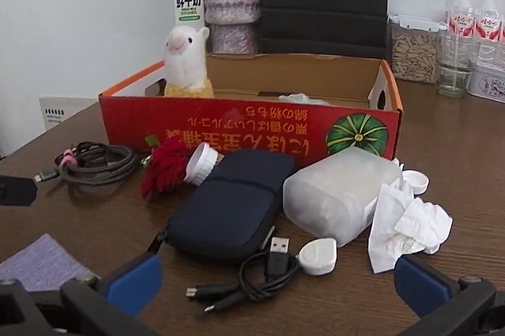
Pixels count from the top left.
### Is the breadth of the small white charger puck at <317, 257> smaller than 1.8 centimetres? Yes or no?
No.

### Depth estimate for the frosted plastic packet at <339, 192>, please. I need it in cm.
Estimated at 25.2 centimetres.

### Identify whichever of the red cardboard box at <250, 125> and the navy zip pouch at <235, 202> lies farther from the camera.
The red cardboard box sits farther back.

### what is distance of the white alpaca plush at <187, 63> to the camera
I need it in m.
Roughly 0.392 metres.

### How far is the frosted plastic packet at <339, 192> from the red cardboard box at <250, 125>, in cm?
Best guess: 13.4 centimetres.

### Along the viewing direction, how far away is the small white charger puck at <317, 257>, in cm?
Looks like 23.9 centimetres.

